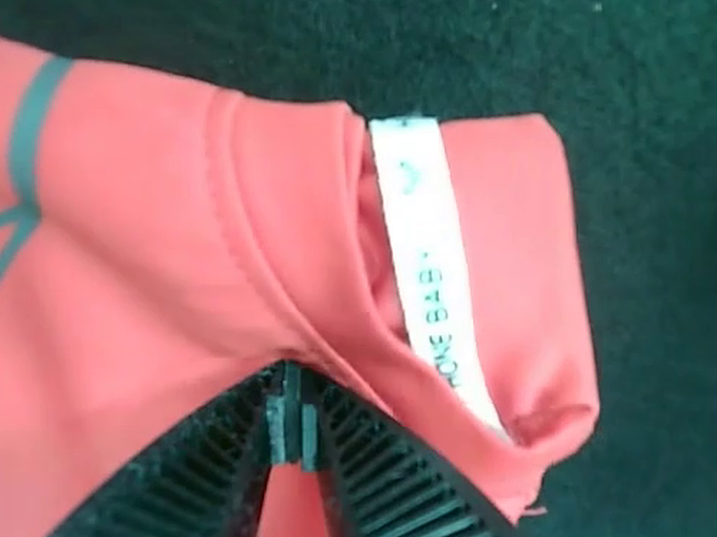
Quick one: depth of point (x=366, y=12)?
About 13 centimeters.

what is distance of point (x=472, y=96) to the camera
About 13 centimeters.

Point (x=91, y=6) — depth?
About 12 centimeters.

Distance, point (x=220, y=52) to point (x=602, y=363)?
About 10 centimeters.

